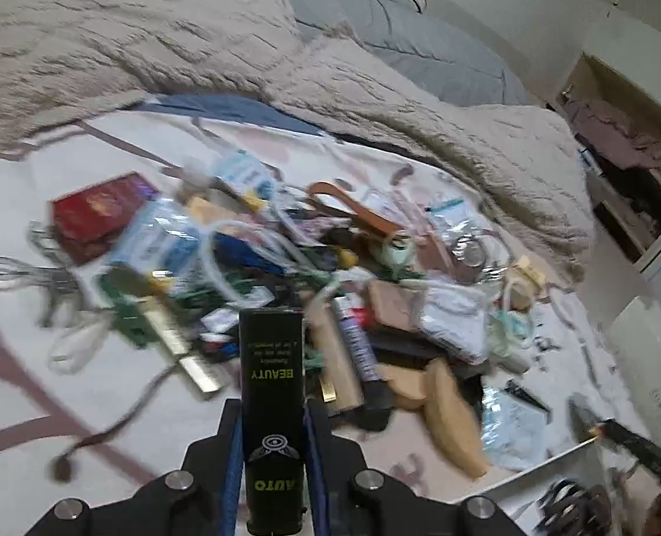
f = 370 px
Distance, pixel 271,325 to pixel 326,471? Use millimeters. roughly 44 millimetres
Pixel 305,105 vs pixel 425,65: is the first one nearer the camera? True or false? true
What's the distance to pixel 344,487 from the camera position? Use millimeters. roughly 72 millimetres
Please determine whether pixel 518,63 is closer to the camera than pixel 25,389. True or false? false
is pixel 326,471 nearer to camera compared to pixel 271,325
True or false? true
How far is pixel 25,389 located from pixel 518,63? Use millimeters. roughly 1733 millimetres
